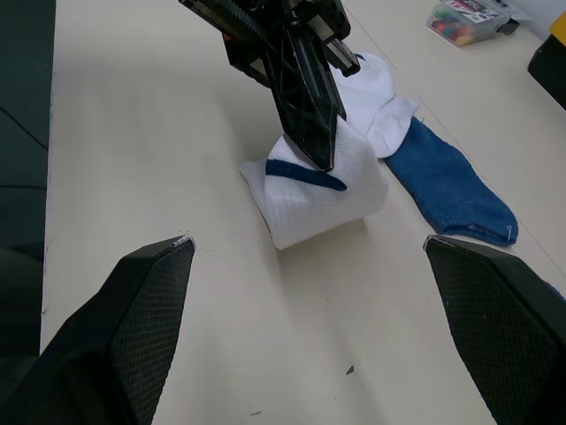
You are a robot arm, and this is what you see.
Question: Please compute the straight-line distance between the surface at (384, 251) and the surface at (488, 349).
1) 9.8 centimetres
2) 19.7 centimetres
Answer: 2

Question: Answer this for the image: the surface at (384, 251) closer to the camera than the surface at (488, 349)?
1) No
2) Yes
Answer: 1

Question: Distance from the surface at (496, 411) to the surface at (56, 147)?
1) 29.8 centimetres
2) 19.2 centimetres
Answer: 1

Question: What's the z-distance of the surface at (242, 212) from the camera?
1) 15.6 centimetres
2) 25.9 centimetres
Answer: 2

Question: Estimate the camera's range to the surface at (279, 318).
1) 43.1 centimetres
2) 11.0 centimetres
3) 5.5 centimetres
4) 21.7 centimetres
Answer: 4

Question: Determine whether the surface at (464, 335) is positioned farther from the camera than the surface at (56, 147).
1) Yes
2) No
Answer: 2

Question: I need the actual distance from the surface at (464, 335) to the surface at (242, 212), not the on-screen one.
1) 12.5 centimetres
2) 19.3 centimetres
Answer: 2

